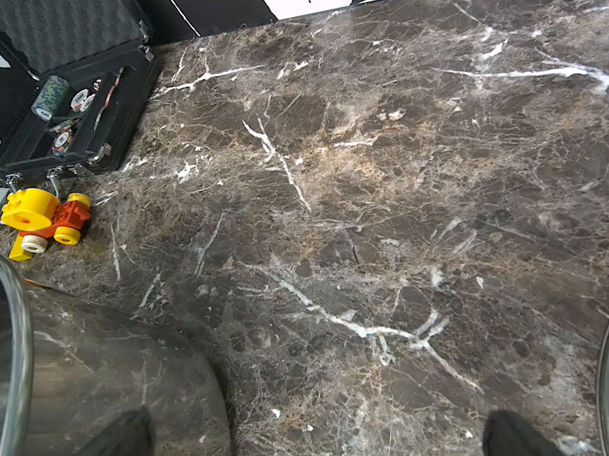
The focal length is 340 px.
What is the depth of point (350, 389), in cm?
25.6
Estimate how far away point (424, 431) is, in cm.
22.9
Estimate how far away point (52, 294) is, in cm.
19.5
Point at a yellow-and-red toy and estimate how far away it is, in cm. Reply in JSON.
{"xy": [34, 213], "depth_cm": 41.8}
